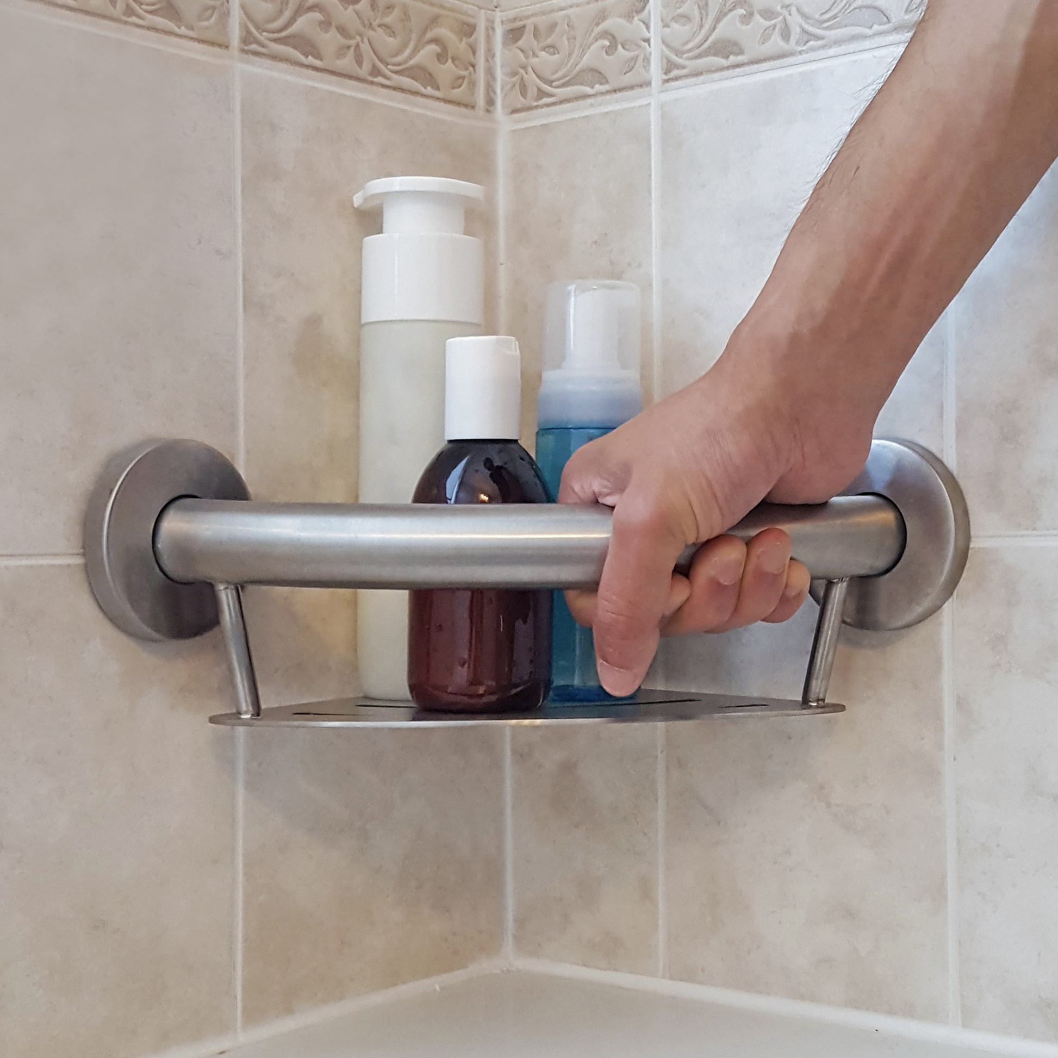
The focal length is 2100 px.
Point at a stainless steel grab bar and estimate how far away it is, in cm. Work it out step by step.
Pixel: (237, 541)
Edges: (85, 547), (967, 547)
Apparent size = 967 - 85 = 882 px
True size ≈ 34.1 cm
Depth = focal length · true size / apparent size = 2100 · 34.1 / 882 = 81.2 cm
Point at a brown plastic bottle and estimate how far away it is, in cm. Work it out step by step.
Pixel: (479, 620)
Edges: (477, 711), (481, 442)
Apparent size = √((481 - 477)² + (711 - 442)²) = 269 px
True size ≈ 10.6 cm
Depth = focal length · true size / apparent size = 2100 · 10.6 / 269 = 82.8 cm
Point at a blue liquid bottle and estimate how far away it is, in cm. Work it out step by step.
Pixel: (581, 419)
Edges: (565, 698), (593, 279)
Apparent size = √((593 - 565)² + (698 - 279)²) = 420 px
True size ≈ 17.6 cm
Depth = focal length · true size / apparent size = 2100 · 17.6 / 420 = 88.0 cm
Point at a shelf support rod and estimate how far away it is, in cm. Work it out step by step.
Pixel: (238, 649)
Edges: (225, 584), (252, 719)
Apparent size = √((252 - 225)² + (719 - 584)²) = 138 px
True size ≈ 5.3 cm
Depth = focal length · true size / apparent size = 2100 · 5.3 / 138 = 80.7 cm
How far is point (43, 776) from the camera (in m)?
0.80
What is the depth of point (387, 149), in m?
0.93
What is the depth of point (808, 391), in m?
0.78
